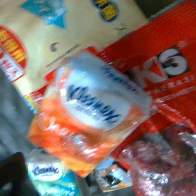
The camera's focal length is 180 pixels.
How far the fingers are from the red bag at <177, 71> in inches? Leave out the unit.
2.7
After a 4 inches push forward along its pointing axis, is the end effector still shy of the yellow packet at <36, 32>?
No.
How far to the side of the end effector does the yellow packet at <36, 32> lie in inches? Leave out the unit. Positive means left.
+1.9
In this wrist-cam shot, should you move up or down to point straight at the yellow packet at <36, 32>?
up
